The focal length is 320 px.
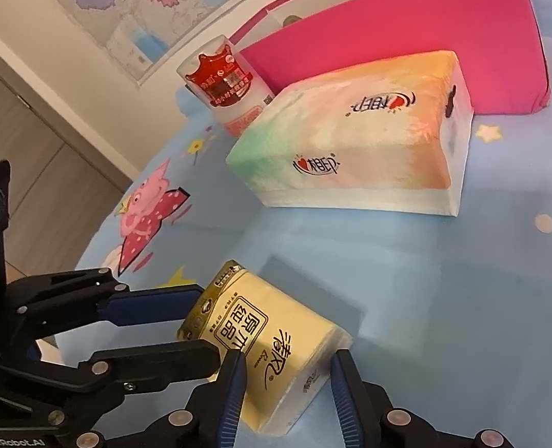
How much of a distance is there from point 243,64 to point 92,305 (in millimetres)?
180

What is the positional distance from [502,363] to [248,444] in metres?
0.11

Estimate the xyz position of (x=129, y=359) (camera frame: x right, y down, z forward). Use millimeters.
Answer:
(-57, 50, 104)

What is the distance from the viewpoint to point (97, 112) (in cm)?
111.9

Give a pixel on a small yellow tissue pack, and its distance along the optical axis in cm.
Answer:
[266,338], 11.9 cm

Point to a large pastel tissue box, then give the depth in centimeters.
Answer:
[363, 143], 12.5 centimeters

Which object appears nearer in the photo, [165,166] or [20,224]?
[165,166]

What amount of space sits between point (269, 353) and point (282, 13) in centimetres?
38.5

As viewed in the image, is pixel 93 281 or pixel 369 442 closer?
pixel 369 442

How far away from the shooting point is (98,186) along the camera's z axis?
135.9 cm

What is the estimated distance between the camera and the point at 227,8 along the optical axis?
1.413 feet

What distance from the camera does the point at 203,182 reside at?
339 millimetres

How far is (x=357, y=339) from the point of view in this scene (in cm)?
12.3

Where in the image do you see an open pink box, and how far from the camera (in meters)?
(415, 20), 0.135 meters

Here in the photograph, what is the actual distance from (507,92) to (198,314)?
215 millimetres

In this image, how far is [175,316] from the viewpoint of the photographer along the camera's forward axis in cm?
15.6

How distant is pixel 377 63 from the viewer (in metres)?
0.16

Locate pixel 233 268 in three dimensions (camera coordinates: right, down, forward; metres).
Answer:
(-0.021, 0.022, 0.153)

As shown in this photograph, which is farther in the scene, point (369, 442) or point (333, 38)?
point (333, 38)

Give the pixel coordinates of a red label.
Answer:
[230,81]

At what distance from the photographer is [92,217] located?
53.09 inches
